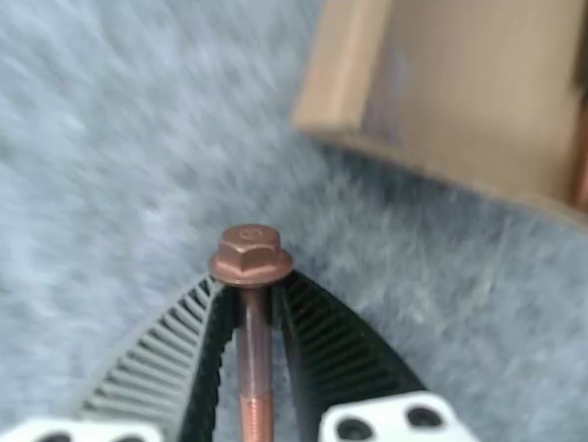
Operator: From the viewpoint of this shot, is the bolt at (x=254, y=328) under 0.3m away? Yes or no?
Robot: yes
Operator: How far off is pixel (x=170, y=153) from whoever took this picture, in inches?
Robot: 5.0in
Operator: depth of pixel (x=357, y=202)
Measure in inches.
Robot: 5.7in
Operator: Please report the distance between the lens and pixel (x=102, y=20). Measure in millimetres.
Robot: 115mm
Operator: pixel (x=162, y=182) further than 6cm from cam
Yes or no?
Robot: yes
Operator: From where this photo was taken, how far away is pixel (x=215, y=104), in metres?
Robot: 0.126m
